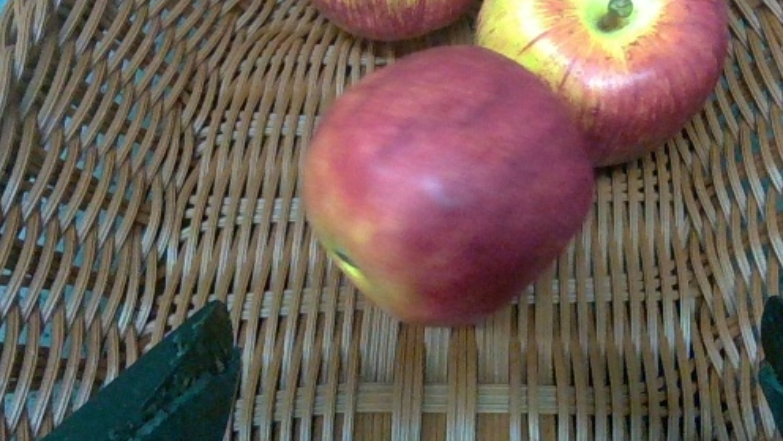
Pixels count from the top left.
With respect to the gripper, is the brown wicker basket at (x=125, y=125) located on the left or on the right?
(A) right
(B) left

(B) left

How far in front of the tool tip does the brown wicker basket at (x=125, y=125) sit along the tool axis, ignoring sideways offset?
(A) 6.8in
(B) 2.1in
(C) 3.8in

(C) 3.8in

